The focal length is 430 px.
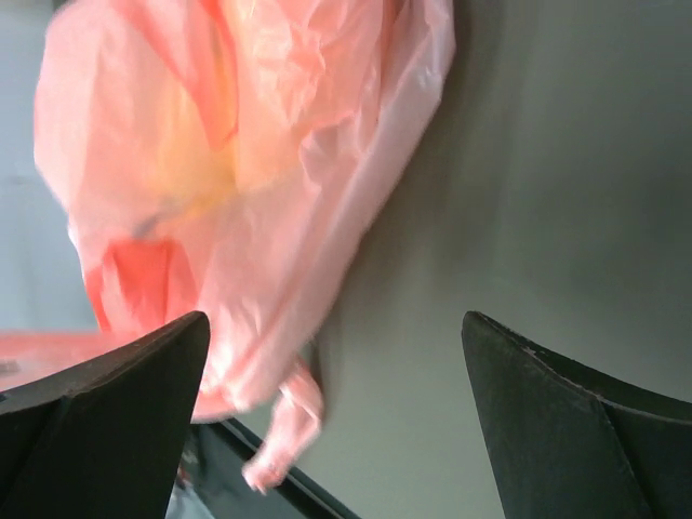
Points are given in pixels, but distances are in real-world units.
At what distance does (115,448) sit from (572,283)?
0.152 m

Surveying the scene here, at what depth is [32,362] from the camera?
166 mm

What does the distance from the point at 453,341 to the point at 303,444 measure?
0.534 ft

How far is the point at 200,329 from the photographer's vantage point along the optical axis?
0.457 ft

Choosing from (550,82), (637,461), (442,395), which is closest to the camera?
(637,461)

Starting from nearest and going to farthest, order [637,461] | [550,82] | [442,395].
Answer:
[637,461] → [550,82] → [442,395]

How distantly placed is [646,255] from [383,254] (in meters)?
0.116

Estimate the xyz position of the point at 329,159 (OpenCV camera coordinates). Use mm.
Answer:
(-6, -38, 157)

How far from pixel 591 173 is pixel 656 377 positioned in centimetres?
7.3

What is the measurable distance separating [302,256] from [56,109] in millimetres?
105

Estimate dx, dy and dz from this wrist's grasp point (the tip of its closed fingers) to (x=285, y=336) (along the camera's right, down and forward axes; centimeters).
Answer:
(-2.1, 1.0, 2.5)

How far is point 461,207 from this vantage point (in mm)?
184

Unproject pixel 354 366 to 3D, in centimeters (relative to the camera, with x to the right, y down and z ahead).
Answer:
(0.5, 6.3, 25.8)

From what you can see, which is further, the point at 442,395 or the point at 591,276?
the point at 442,395

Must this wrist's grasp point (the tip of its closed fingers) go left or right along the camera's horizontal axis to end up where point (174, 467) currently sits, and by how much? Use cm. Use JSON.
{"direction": "left", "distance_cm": 4.5}

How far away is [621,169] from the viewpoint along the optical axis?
13.8cm

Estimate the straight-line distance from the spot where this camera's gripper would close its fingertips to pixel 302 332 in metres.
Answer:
0.035

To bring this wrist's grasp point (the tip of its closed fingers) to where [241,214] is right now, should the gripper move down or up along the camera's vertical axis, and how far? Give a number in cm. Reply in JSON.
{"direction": "up", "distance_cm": 4.0}

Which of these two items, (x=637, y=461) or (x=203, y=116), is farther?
(x=203, y=116)

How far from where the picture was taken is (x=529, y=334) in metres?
0.172

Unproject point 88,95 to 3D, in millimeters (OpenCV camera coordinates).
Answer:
(-89, -58, 144)

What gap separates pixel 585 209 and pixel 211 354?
0.154 meters

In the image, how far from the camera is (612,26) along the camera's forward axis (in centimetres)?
13.2

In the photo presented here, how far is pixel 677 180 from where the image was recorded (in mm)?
128

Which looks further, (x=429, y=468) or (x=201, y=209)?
(x=429, y=468)

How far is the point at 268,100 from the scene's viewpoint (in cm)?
14.7

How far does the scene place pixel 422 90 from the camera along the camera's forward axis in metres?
0.154
